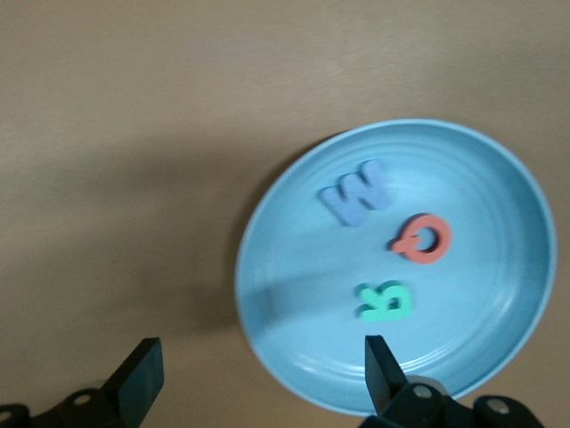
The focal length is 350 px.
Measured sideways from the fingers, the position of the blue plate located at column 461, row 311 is 5 inches right.
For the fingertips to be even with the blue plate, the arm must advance 3 inches.
